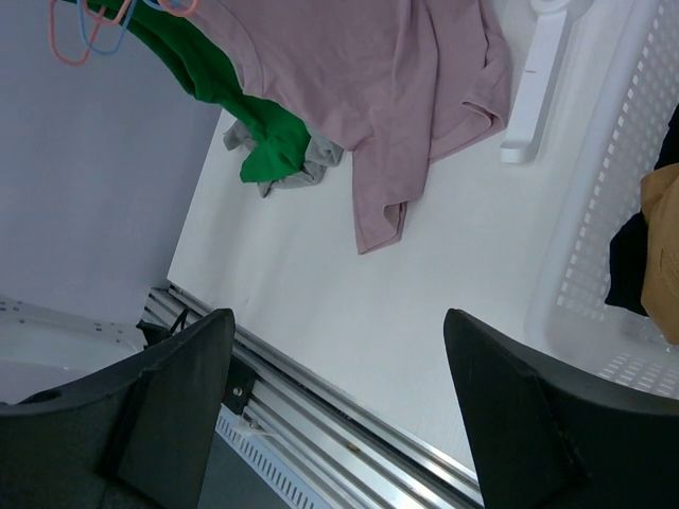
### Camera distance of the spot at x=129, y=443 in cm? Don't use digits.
seven centimetres

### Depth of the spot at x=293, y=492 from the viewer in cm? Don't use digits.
fifty-three centimetres

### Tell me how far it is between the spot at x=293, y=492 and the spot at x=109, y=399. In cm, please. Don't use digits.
fifty-four centimetres

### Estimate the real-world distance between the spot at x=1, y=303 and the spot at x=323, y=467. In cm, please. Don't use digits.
forty-one centimetres

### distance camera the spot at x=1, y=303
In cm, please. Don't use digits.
forty-four centimetres

